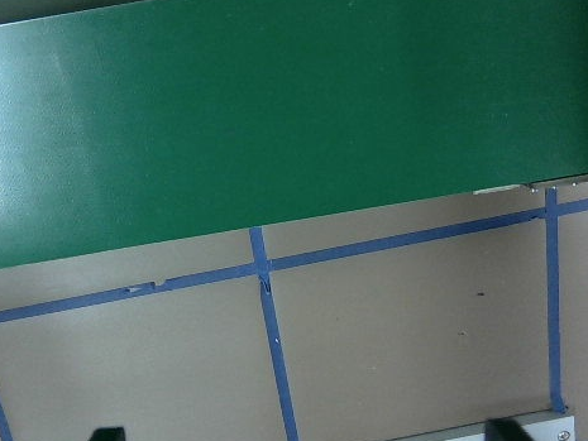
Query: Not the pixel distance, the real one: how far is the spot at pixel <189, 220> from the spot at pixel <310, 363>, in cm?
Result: 19.4 centimeters
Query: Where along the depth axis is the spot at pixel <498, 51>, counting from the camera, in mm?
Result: 368 millimeters
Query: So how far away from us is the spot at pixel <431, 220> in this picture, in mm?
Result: 475 millimeters
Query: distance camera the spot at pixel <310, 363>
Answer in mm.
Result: 504 millimeters
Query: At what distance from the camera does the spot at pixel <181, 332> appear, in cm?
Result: 48.2 centimeters
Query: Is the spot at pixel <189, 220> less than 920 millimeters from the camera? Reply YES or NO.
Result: YES
